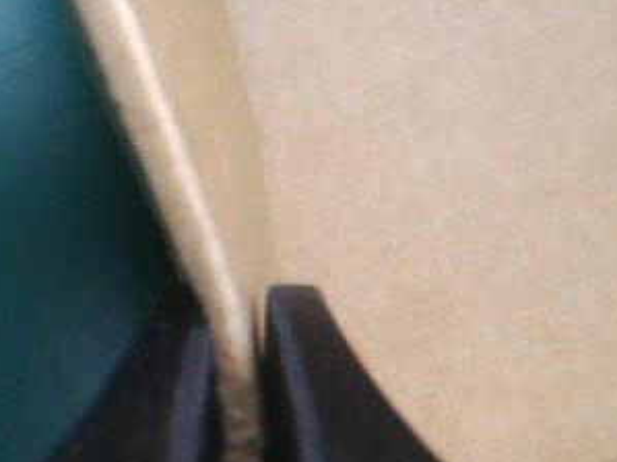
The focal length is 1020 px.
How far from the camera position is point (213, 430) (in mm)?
103

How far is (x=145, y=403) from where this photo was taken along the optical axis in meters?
0.091

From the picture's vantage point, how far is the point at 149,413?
8.9 centimetres

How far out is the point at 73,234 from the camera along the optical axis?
0.261 m

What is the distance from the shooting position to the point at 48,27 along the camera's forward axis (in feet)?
0.834

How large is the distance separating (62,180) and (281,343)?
0.169 meters

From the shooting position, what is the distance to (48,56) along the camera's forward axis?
0.255 meters

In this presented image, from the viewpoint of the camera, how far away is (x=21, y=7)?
253 mm

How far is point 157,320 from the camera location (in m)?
0.107

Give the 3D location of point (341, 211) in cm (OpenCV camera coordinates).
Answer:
(0.7, -0.4, 23.2)

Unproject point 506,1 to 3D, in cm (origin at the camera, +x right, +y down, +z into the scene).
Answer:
(4.6, -5.3, 23.6)

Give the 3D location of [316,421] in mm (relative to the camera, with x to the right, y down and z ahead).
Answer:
(1, 16, 89)

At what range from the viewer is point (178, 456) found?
0.083 metres
